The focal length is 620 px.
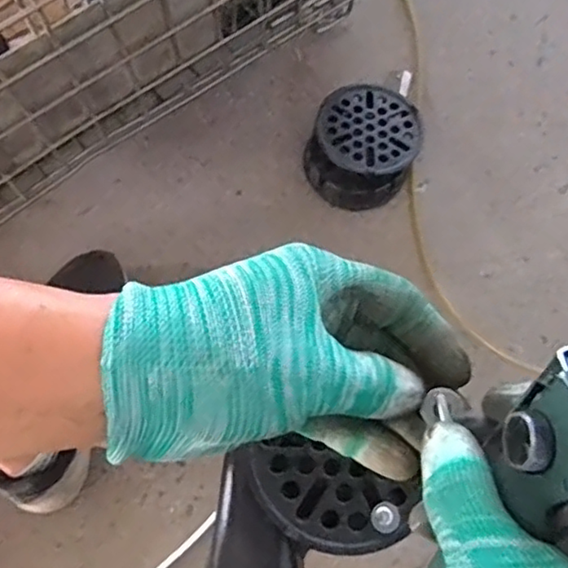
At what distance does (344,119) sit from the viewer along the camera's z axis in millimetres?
773

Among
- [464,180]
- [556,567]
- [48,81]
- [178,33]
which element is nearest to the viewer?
[556,567]

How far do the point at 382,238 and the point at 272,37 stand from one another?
270mm

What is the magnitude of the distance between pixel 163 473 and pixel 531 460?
57.1 cm

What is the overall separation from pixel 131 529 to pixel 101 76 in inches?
18.68

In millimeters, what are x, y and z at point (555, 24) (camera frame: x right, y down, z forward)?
(379, -363, 861)

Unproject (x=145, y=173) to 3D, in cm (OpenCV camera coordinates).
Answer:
(-17.8, -14.1, 79.9)

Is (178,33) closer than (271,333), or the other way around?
(271,333)

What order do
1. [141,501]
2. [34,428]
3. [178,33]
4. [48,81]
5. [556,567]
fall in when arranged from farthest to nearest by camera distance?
[141,501], [178,33], [48,81], [34,428], [556,567]

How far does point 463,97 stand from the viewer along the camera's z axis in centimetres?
83.5

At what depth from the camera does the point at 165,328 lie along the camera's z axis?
8.54 inches

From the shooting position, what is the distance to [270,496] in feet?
1.351

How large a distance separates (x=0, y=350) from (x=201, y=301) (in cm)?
6.9

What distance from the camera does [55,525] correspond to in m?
0.693

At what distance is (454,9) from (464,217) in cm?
30.9

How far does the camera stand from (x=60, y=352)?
0.689 ft

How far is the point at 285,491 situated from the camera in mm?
414

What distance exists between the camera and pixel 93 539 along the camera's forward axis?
689 mm

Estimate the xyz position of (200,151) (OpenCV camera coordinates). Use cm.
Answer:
(-10.9, -17.2, 80.9)

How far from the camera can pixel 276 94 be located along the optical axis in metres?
0.833

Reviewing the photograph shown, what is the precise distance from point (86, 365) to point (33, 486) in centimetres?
47.7

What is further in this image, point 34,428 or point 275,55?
point 275,55
